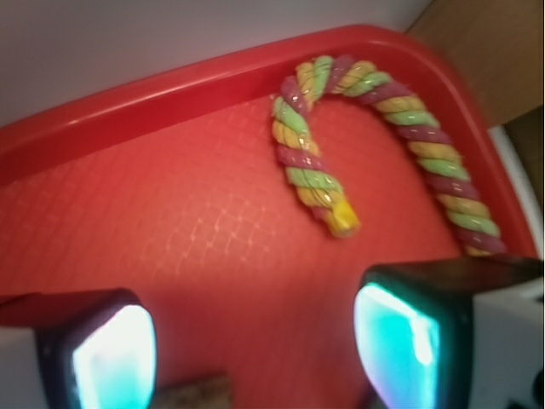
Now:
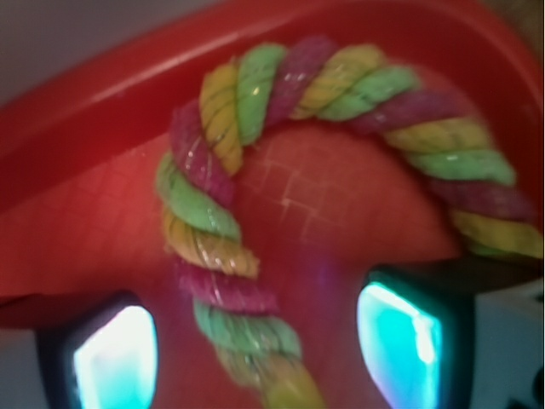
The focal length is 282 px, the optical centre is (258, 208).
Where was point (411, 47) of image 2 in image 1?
[386, 68]
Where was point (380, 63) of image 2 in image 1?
[375, 69]
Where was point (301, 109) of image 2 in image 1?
[339, 87]
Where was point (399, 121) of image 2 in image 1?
[383, 95]
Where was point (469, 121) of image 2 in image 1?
[414, 97]
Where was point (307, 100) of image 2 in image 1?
[342, 82]
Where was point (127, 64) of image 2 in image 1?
[260, 55]
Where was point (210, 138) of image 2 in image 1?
[302, 91]
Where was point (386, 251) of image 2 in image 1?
[378, 165]
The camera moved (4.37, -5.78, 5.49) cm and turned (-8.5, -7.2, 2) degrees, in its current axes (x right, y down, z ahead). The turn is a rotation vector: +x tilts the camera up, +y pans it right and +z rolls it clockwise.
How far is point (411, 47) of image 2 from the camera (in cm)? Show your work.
Match in image 1: (386, 68)
Lens distortion: too large to triangulate
Estimated depth: about 7.4 cm
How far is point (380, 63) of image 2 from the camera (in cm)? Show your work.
Match in image 1: (375, 69)
Lens distortion: too large to triangulate
Estimated depth: about 6.1 cm
